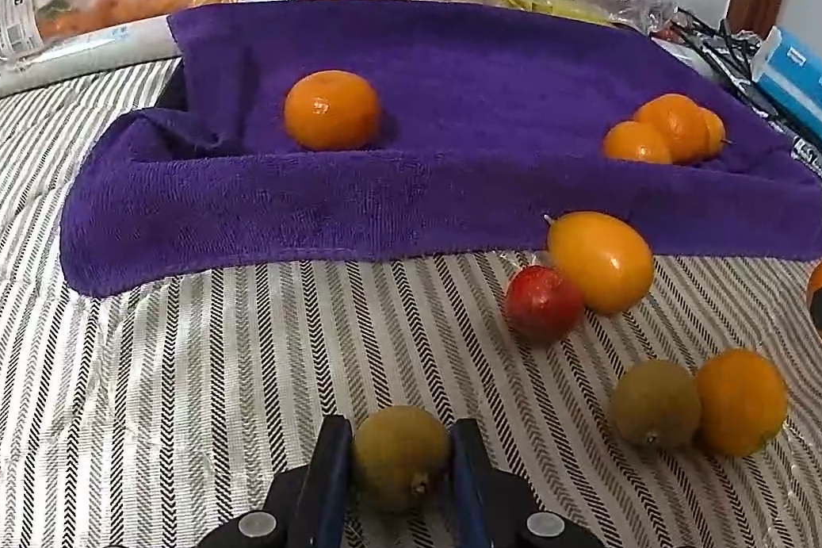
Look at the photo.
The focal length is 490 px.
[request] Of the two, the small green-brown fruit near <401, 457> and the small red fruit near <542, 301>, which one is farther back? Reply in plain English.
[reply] Of the two, the small green-brown fruit near <401, 457> and the small red fruit near <542, 301>, the farther is the small red fruit.
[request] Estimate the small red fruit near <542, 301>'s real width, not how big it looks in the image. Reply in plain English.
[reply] The estimated width of the small red fruit near <542, 301> is 1.0 in.
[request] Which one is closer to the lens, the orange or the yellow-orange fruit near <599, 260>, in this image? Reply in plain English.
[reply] Between the yellow-orange fruit near <599, 260> and the orange, the nearer to the camera turns out to be the orange.
